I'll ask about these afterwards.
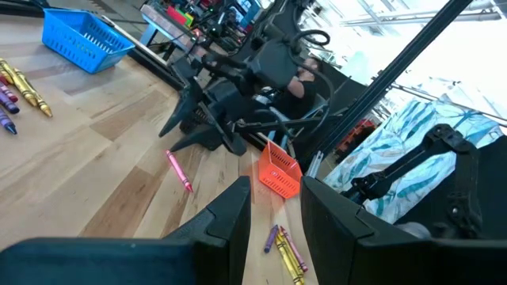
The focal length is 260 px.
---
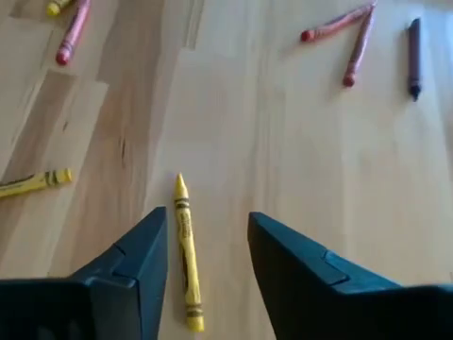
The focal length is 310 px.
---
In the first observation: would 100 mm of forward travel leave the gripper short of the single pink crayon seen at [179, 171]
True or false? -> true
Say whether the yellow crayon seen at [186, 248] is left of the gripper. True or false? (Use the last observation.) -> true
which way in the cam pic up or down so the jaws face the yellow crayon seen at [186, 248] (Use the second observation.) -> down
